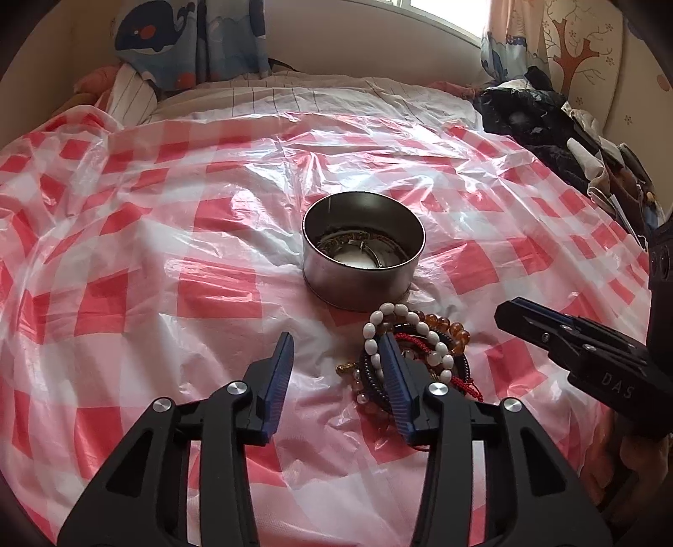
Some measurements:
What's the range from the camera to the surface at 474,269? 22.3 centimetres
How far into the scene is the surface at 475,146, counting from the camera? 50.4 centimetres
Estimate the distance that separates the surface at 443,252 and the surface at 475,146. 45.7 centimetres
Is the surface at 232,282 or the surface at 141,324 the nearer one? the surface at 141,324
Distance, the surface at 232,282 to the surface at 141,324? 7.4 centimetres
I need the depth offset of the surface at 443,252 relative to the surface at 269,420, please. 16.8 centimetres
